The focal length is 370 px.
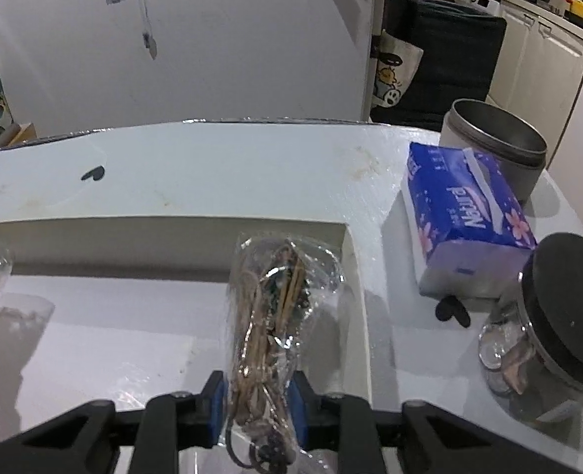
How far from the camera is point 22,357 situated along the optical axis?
0.647 ft

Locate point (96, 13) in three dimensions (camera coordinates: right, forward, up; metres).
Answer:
(-0.520, 0.793, 0.655)

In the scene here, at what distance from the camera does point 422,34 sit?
2.949 feet

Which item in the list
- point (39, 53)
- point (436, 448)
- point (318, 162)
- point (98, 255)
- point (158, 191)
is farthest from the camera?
point (39, 53)

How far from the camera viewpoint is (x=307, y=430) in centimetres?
8.5

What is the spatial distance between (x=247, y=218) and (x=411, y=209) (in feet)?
0.454

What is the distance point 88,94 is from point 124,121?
155 mm

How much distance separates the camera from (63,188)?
13.21 inches

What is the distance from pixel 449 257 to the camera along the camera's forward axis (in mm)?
225

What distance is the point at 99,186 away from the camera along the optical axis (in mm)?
333

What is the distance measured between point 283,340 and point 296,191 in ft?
0.651

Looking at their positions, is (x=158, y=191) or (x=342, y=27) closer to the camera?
(x=158, y=191)

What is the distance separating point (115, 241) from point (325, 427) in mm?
206

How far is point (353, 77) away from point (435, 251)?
0.894 m

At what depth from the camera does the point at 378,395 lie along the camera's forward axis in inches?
7.77

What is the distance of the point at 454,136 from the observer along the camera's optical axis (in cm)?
32.5

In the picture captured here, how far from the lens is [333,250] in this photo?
0.231 m

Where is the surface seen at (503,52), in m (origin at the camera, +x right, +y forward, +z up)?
(1.324, 1.817, 1.191)

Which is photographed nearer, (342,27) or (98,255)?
(98,255)

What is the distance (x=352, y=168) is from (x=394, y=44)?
2.660 ft

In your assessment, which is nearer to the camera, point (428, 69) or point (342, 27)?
point (342, 27)

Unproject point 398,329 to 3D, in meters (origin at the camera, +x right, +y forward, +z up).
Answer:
(0.071, 0.230, -0.058)

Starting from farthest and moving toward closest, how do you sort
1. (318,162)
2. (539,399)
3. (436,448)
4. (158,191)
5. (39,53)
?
1. (39,53)
2. (318,162)
3. (158,191)
4. (539,399)
5. (436,448)
